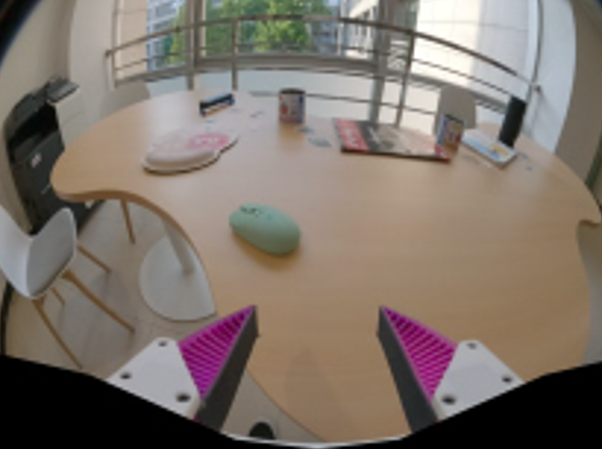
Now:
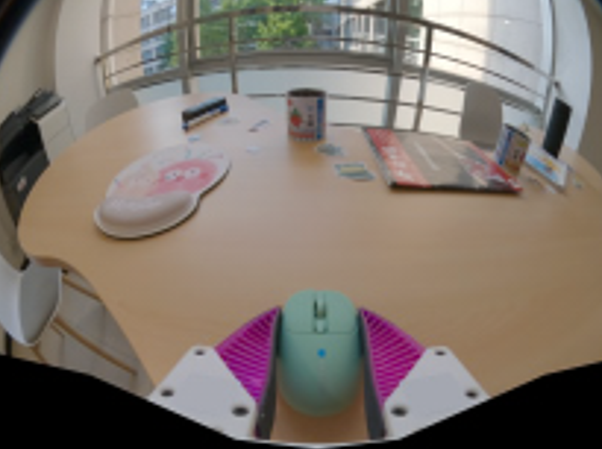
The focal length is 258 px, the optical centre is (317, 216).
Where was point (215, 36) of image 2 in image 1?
[219, 37]
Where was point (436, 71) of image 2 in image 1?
[417, 76]
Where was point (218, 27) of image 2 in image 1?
[222, 29]
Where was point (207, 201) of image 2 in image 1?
[224, 154]
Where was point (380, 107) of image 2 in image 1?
[364, 106]
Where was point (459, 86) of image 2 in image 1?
[436, 89]
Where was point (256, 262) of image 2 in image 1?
[255, 181]
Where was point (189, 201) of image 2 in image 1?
[213, 152]
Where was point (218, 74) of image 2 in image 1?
[221, 73]
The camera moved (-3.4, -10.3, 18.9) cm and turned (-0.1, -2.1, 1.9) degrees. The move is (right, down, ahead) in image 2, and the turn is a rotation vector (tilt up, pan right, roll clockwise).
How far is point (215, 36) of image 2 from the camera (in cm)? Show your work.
In image 1: (219, 37)
Lens distortion: too large to triangulate
Depth: about 137.3 cm
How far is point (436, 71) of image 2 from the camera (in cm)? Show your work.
In image 1: (417, 76)
Lens distortion: too large to triangulate
Depth: about 146.3 cm
